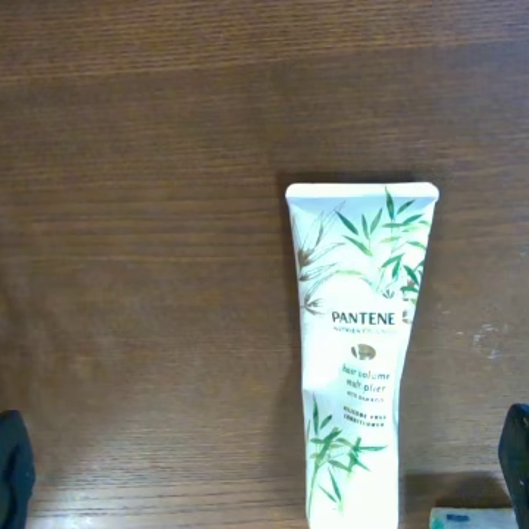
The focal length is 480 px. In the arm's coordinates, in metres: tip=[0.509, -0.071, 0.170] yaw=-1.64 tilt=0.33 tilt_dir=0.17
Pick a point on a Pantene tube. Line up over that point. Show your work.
Pantene tube: at (360, 222)
Spot straight below the gripper: (292, 282)
Offset right in the picture ~ 0.035 m
Offset up in the picture ~ 0.035 m
Picture right, in the arm's axes = (cos(yaw), sin(yaw)) = (cos(-1.64), sin(-1.64)) = (-0.069, -0.998)
Picture up, in the arm's axes = (-sin(yaw), cos(yaw)) = (0.998, -0.069)
Move = offset right * picture right + offset up * picture up = 0.035 * (-0.069, -0.998) + 0.035 * (0.998, -0.069) = (0.033, -0.037) m
Goal = tip + move = (0.509, -0.071) + (0.033, -0.037) = (0.542, -0.108) m
Length of the move = sqrt(0.033**2 + (-0.037)**2) = 0.050 m
Lined up to begin with (within 0.02 m)? 0.050 >= 0.02, so no
